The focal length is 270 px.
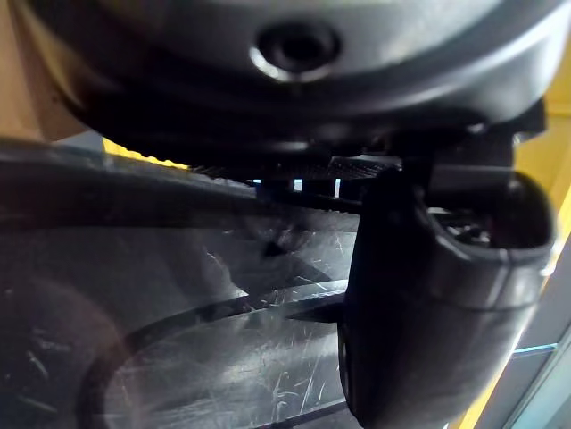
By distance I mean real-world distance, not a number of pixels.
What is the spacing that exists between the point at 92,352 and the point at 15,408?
0.031 meters

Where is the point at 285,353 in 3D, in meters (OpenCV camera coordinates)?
(-0.005, 0.053, 0.115)

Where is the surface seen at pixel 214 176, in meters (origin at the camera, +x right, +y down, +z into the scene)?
(-0.024, -0.015, 0.078)

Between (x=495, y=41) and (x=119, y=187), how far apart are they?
8.7 cm

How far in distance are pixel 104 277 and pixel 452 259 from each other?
91mm

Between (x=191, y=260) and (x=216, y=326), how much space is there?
2.9 centimetres

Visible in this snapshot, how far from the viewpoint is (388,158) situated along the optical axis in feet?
0.207

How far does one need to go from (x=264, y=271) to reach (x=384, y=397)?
56 mm

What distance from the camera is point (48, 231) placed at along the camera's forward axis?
0.232 ft

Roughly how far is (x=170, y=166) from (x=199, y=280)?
0.129 ft

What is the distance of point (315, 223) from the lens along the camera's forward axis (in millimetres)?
101

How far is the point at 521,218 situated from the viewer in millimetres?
54

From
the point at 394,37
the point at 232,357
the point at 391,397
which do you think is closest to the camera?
the point at 394,37

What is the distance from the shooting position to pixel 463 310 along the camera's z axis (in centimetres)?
4.8

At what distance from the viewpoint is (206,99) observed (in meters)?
0.047

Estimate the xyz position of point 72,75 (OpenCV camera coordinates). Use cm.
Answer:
(-4.0, -2.7, 4.7)

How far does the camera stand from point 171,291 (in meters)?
0.090

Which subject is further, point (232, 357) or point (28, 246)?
point (232, 357)

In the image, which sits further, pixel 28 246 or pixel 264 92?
pixel 28 246

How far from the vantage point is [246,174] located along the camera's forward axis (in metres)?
0.071

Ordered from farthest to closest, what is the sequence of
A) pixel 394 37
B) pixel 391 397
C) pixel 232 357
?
pixel 232 357 > pixel 391 397 > pixel 394 37

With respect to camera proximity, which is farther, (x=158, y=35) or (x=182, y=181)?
(x=182, y=181)

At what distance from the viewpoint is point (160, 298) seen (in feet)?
0.292
